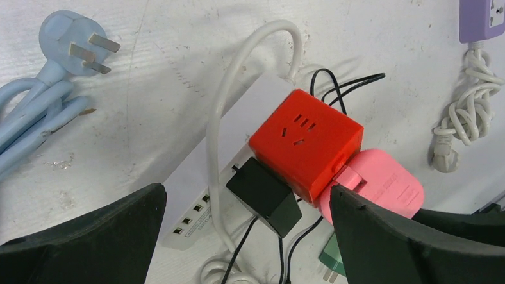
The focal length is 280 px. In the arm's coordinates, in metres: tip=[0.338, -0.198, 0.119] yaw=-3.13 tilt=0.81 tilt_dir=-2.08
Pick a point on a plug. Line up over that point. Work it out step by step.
Plug: at (482, 13)
Going straight down, the gripper lands at: (213, 166)
Gap right in the image ≈ 0.369 m
Gap up in the image ≈ 0.158 m
Image right, in the arm's axes = (cos(yaw), sin(yaw)) = (cos(-3.13), sin(-3.13)) = (-1.000, -0.012)
Image up, in the arm's axes = (-sin(yaw), cos(yaw)) = (0.012, -1.000)
Move = gap right × image right + gap up × image up = 0.369 × (-1.000, -0.012) + 0.158 × (0.012, -1.000) = (-0.367, -0.162) m
Goal = tip + move = (0.338, -0.198) + (-0.367, -0.162) = (-0.029, -0.360) m
Distance to move = √((-0.367)² + (-0.162)²) = 0.401 m
Lined up before the move (within 0.02 m)? 0.401 ≥ 0.02, so no
